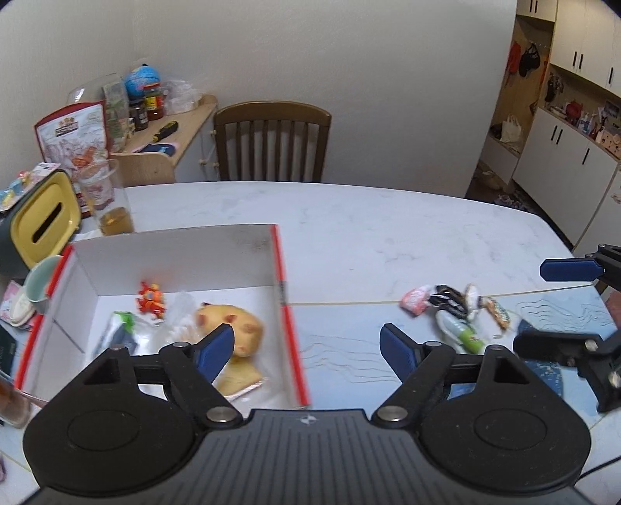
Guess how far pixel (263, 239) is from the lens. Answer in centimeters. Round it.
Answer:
34 cm.
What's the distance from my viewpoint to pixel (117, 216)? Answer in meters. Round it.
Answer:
0.39 m.
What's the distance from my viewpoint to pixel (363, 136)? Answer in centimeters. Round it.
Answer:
117 cm.
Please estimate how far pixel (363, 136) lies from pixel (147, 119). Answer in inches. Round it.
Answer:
34 in.
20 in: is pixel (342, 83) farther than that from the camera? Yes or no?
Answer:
Yes.
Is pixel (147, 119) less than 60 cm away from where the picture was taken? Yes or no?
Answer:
No.
